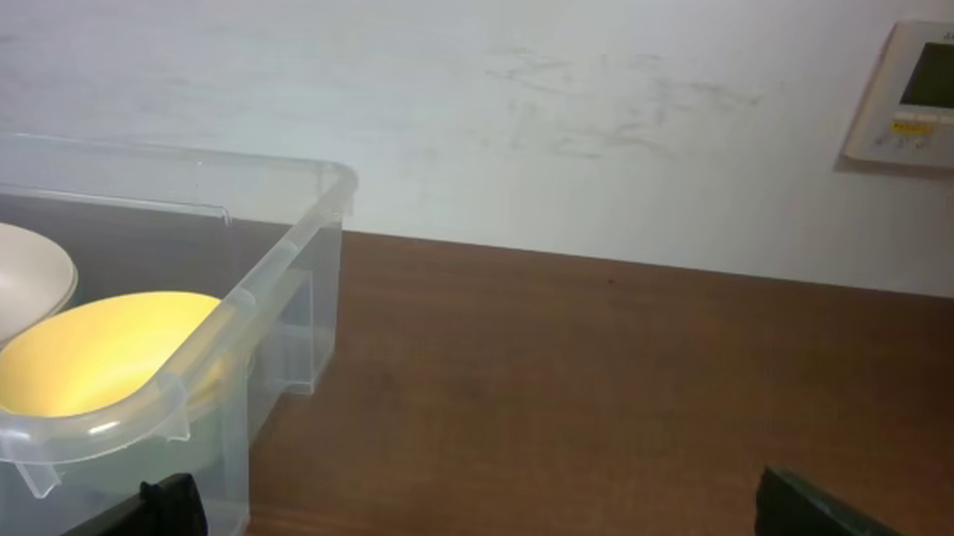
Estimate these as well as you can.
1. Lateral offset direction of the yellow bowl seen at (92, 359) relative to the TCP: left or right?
Left
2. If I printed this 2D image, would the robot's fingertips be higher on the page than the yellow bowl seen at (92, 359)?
No
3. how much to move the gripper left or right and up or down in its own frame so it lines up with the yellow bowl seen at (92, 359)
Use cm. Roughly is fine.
Left 22 cm; down 9 cm
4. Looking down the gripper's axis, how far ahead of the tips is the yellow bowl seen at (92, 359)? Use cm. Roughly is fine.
20 cm
